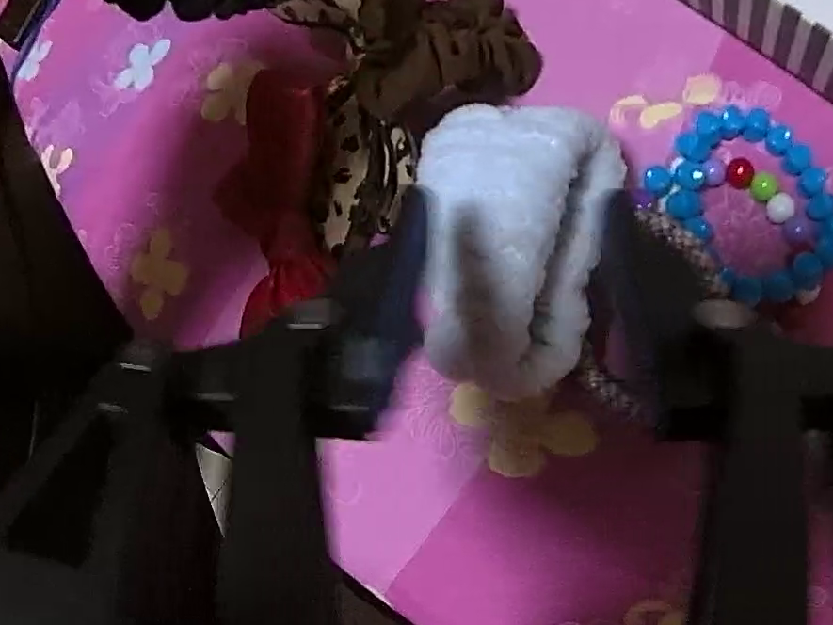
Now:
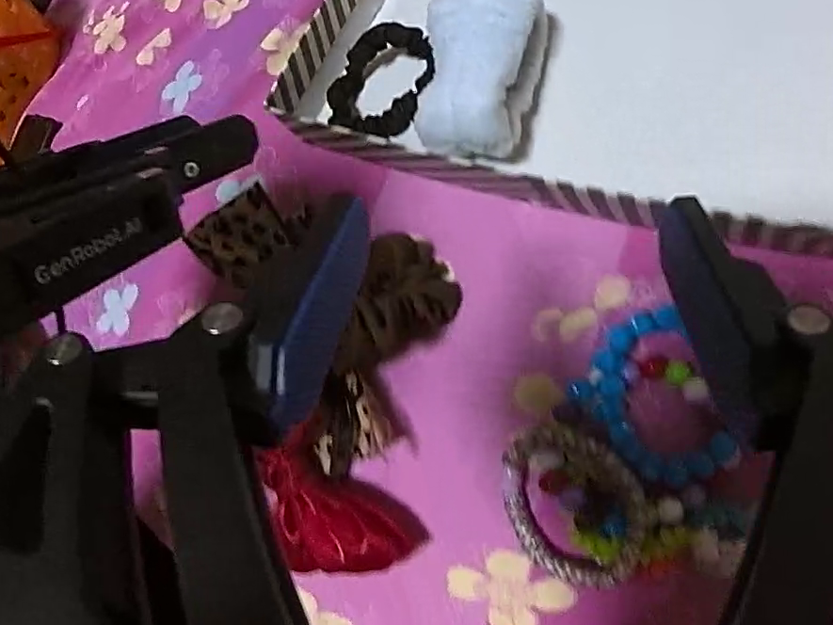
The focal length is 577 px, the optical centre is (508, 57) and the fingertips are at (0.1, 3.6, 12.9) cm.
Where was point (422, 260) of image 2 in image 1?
[504, 17]
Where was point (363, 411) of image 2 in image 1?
[406, 171]
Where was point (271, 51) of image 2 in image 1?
out of view
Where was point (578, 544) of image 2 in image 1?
[628, 362]
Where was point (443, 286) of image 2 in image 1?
[525, 46]
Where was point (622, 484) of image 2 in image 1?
[697, 266]
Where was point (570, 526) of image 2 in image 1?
[623, 338]
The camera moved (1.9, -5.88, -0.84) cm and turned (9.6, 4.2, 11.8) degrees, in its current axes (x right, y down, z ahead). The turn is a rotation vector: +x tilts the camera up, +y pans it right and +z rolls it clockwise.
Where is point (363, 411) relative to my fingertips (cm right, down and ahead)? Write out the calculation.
In image 1: (406, 171)
Lens distortion: too large to triangulate
Depth by eye ~ 18.5 cm
Right of the camera ~ -5.5 cm
Down from the camera ~ 13.5 cm
Offset = (right, down, depth) - fingertips = (-5.5, 13.5, 18.5) - (0.1, 3.6, 12.9) = (-5.6, 9.9, 5.6) cm
Between the fingers? no
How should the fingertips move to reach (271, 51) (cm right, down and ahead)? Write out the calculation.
In image 1: out of view, so can't triangulate
Depth by eye ~ 33.5 cm
Right of the camera ~ -14.6 cm
Down from the camera ~ -0.4 cm
Offset = (right, down, depth) - fingertips = (-14.6, -0.4, 33.5) - (0.1, 3.6, 12.9) = (-14.7, -4.0, 20.6) cm
Between the fingers? no
